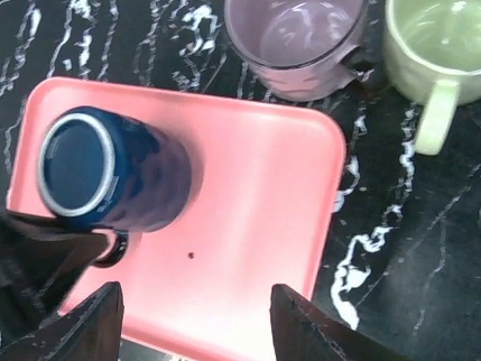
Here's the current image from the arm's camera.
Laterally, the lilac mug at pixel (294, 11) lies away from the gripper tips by 3 in to the right.
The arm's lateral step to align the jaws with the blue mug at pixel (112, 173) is 2 in to the left.
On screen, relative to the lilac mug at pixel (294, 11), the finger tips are lower.
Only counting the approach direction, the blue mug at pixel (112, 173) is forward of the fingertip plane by 5 in.
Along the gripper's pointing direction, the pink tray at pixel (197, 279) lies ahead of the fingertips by 5 in.
